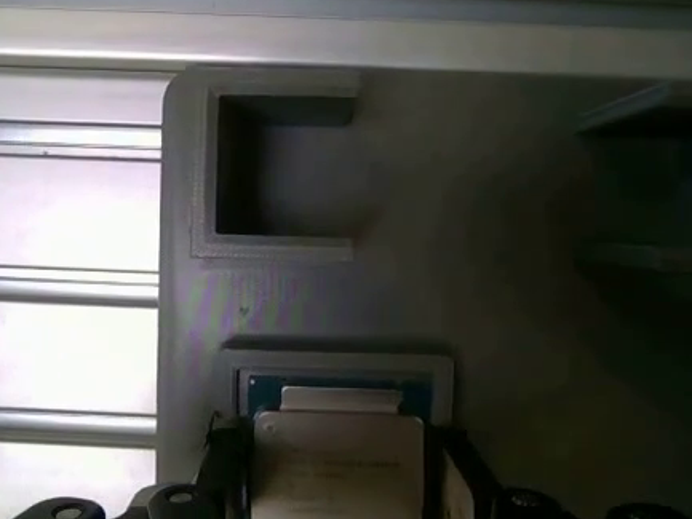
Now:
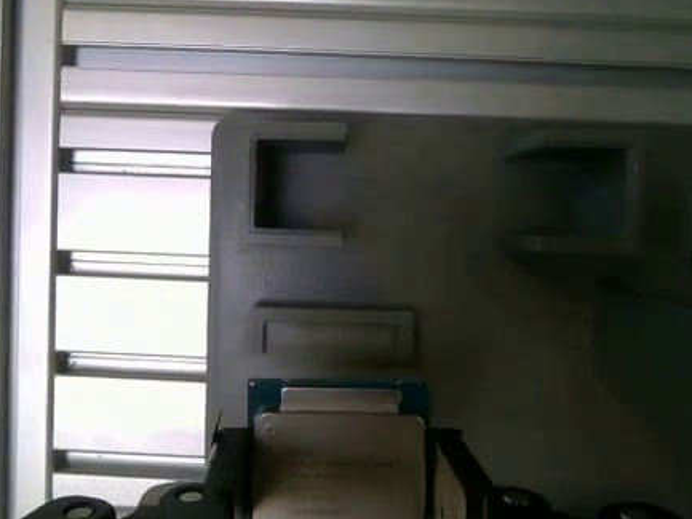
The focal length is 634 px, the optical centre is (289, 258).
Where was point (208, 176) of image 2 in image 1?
[158, 160]
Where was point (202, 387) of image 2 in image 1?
[149, 453]
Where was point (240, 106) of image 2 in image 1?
[202, 60]
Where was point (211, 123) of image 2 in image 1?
[162, 84]
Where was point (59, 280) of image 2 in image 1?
out of view
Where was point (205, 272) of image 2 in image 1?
[154, 295]
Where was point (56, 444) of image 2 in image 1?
out of view
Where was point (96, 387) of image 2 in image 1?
[3, 454]
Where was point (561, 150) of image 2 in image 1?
[681, 118]
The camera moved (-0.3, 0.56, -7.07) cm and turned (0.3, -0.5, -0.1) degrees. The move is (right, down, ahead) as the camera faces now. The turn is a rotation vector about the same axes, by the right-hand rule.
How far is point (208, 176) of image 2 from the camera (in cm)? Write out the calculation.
Match in image 1: (158, 160)
Lens distortion: small
Without the rotation = (158, 160) rotated by (-0.3, 0.5, 0.1) degrees = (164, 163)
Parallax in x = 164 − 208 = -44 px
Pixels from centre = 164 − 289 = -125 px
Depth = (focal length × move right − pixels from centre × move ahead) ÷ parallax = (634 × (-0.3) − (-125) × (-7.07)) ÷ (-44) = (-190.2 − 883.75) ÷ (-44) = -1073.95 ÷ (-44) = 24.4 cm
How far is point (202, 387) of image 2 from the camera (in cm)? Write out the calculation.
Match in image 1: (149, 453)
Lens distortion: small
Without the rotation = (149, 453) rotated by (-0.3, 0.5, 0.1) degrees = (154, 456)
Parallax in y = 456 − 387 = 69 px
Pixels from centre = 456 − 258 = 198 px
Depth = (focal length × move down − pixels from centre × move ahead) ÷ parallax = (634 × 0.56 − 198 × (-7.07)) ÷ 69 = (355.04 − (-1399.86)) ÷ 69 = 1754.9 ÷ 69 = 25.4 cm
